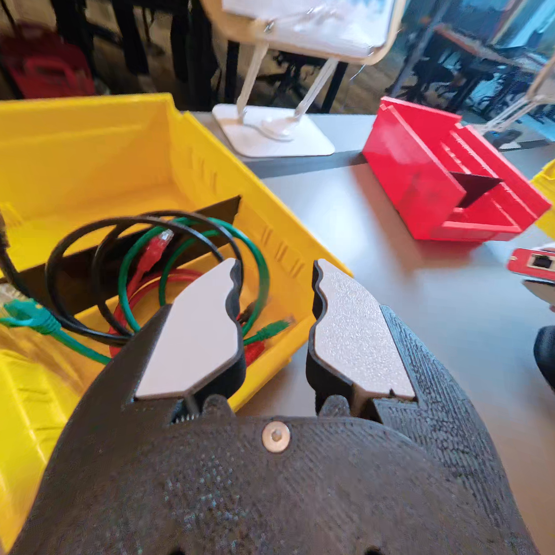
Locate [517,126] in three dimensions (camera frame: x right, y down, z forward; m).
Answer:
(1.278, -0.804, 1.240)

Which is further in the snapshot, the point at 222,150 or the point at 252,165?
the point at 252,165

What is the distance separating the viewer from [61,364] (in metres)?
0.169

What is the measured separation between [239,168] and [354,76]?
13.600 feet

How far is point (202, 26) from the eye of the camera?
1.127 m

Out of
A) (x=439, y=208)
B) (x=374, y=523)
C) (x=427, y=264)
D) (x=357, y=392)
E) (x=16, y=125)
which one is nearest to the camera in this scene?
(x=374, y=523)

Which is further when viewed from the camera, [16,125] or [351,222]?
[351,222]

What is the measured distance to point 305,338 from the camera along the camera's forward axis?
20.3 centimetres

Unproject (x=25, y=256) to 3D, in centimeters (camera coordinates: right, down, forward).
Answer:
(-24.3, -2.0, 22.5)

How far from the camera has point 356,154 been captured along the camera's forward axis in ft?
1.720

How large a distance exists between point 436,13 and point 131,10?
5.734 feet

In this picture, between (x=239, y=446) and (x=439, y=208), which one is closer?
(x=239, y=446)

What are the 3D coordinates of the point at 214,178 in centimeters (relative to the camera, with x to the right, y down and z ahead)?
(-7.1, -11.0, 26.0)

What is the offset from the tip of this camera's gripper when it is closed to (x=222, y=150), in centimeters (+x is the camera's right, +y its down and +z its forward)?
(-5.5, -11.7, 8.7)

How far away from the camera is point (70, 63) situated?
4.172 feet

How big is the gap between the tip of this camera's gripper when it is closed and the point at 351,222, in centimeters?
28.8

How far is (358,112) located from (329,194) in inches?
112.73

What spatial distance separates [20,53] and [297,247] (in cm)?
195.8

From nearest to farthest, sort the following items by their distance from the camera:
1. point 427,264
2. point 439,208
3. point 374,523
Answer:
1. point 374,523
2. point 439,208
3. point 427,264

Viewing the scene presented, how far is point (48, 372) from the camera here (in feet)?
0.491

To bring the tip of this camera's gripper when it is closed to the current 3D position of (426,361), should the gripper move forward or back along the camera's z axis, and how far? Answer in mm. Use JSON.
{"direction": "back", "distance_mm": 73}

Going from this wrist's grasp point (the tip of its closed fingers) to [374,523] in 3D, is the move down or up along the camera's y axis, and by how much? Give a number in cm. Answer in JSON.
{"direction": "down", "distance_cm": 5.0}

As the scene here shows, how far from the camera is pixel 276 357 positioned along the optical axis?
7.40 inches

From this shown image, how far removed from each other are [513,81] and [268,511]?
5345 mm

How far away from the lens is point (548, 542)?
217 millimetres

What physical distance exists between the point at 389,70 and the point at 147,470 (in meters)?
5.420

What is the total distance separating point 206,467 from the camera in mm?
45
